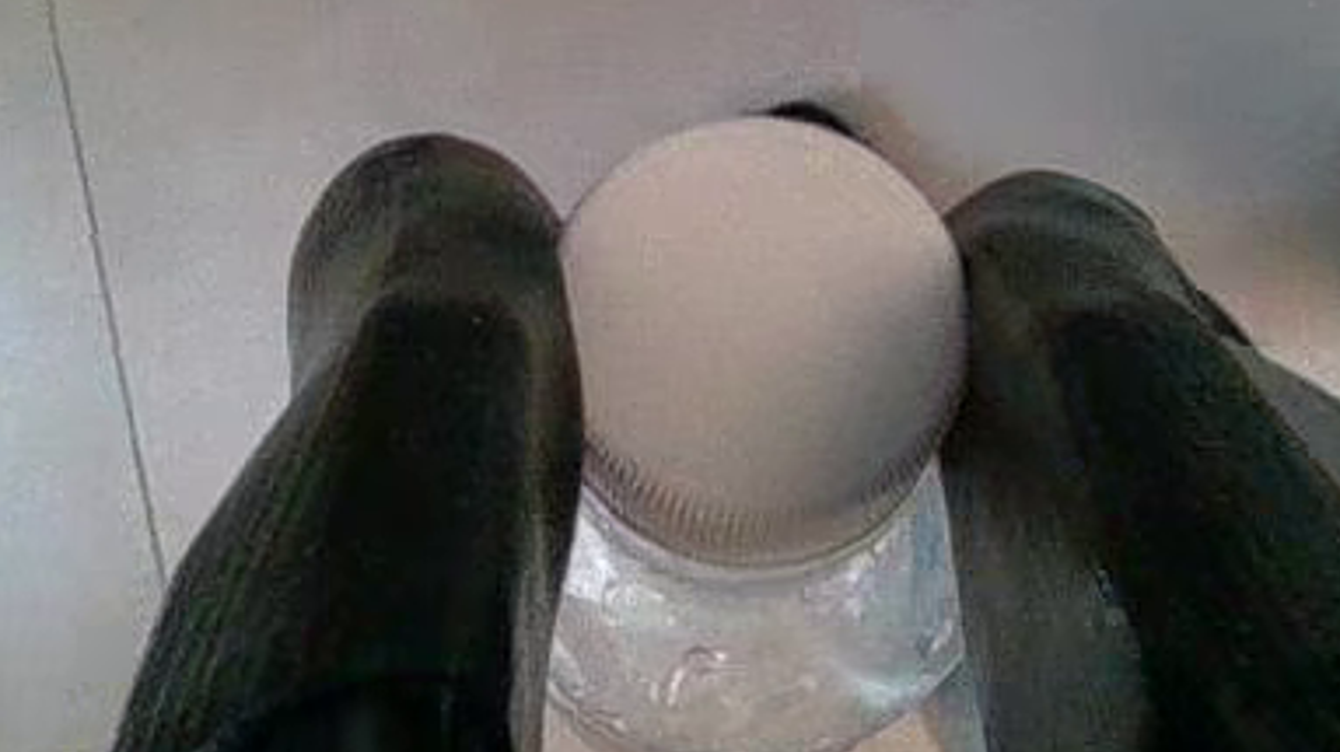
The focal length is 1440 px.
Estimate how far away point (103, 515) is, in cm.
69.2
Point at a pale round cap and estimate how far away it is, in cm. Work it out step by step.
Position in the image: (764, 285)
Opposite edges: (745, 119), (795, 557)
Apparent span = √((795 − 745)² + (557 − 119)²) = 441 px
Actual span ≈ 2.8 cm
Distance = focal length × actual span / apparent span = 1440 × 2.8 / 441 = 9.1 cm
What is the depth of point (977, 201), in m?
0.098
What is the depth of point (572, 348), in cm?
8.6
